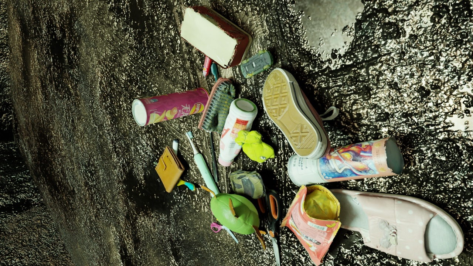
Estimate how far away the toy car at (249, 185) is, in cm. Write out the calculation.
Edges: (231, 184), (264, 184)
Physical size across the view ≈ 8.6 cm
Size in the image = 264 - 231 = 33 px
Focal length ≈ 340 px
Distance from the camera = focal length · physical size / size in the image = 340 · 8.6 / 33 = 88.6 cm
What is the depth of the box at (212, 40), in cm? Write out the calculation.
Edges: (184, 15), (245, 57)
Physical size across the view ≈ 17.8 cm
Size in the image = √((245 - 184)² + (57 - 15)²) = 74 px
Distance from the camera = focal length · physical size / size in the image = 340 · 17.8 / 74 = 81.8 cm
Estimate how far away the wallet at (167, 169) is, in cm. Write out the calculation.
Edges: (167, 146), (169, 192)
Physical size across the view ≈ 15.6 cm
Size in the image = √((169 - 167)² + (192 - 146)²) = 46 px
Distance from the camera = focal length · physical size / size in the image = 340 · 15.6 / 46 = 115.3 cm
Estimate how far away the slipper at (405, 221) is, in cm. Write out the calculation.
Edges: (340, 214), (463, 239)
Physical size across the view ≈ 24.0 cm
Size in the image = √((463 - 340)² + (239 - 214)²) = 126 px
Distance from the camera = focal length · physical size / size in the image = 340 · 24.0 / 126 = 64.8 cm
